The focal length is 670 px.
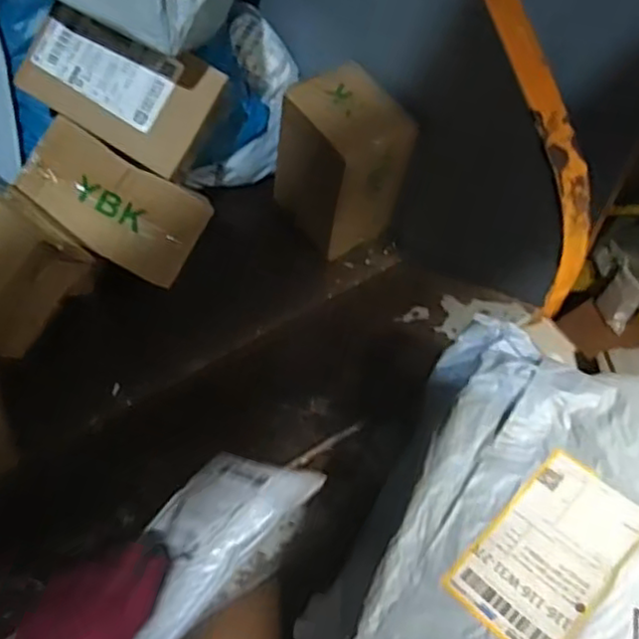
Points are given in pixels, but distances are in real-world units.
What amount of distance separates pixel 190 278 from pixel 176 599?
0.422m

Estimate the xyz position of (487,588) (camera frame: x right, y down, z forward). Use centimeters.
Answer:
(10.4, 16.8, 42.5)

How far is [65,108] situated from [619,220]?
145.7 centimetres

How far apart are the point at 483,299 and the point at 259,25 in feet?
1.377

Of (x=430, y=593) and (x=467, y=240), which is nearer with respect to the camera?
(x=430, y=593)

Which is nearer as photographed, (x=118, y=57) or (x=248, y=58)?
(x=118, y=57)

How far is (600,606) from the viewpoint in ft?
1.345

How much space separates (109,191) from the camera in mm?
636

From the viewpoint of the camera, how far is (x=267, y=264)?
2.643ft

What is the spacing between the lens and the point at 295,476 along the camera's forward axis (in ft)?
1.602

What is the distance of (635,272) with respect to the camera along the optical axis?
65.97 inches

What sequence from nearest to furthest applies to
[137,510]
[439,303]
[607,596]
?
[607,596] → [137,510] → [439,303]

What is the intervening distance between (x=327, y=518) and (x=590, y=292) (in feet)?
4.451

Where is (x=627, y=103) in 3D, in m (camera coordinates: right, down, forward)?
(0.537, -0.378, 1.194)

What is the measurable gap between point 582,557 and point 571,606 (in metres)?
0.032

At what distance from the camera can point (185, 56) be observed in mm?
619

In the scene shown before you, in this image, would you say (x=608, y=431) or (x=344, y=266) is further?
(x=344, y=266)

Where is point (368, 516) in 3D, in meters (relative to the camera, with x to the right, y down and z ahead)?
(0.038, 0.157, 0.539)

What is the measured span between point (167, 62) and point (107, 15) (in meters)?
0.078

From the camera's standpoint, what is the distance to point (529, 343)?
1.792ft

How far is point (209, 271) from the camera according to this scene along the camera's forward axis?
2.597 ft

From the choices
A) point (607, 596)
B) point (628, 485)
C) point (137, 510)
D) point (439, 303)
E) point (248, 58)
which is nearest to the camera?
point (607, 596)

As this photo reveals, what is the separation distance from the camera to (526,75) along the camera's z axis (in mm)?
566
